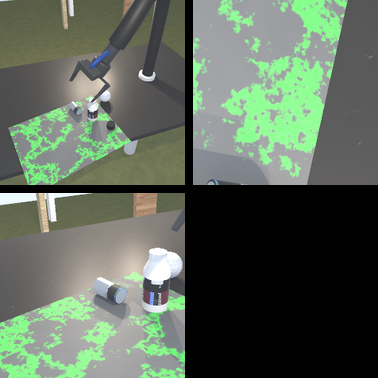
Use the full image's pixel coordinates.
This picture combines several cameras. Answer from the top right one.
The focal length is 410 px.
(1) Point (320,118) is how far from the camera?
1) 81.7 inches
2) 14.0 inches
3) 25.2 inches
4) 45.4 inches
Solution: 2
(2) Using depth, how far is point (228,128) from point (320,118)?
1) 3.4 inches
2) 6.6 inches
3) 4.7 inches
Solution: 1
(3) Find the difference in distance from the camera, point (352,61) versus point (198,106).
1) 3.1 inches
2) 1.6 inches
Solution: 1
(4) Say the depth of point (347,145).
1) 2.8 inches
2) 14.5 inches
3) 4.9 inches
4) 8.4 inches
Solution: 2
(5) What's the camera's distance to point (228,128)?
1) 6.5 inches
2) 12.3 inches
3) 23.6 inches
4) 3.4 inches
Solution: 2
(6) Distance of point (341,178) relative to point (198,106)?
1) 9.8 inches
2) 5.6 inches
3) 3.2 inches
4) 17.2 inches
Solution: 2
